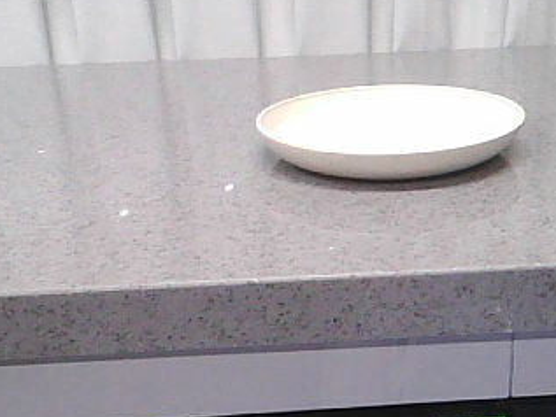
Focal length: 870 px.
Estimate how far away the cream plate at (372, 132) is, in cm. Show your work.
Physical size ≈ 18.5 cm
Edge pixels: (260, 132), (514, 132)
Size in pixels = 514 - 260 = 254 px
Depth = focal length * physical size / size in pixels = 870 * 18.5 / 254 = 63.4 cm
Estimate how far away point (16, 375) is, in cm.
47.0
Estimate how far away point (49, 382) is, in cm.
47.4
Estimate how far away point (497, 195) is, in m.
0.555
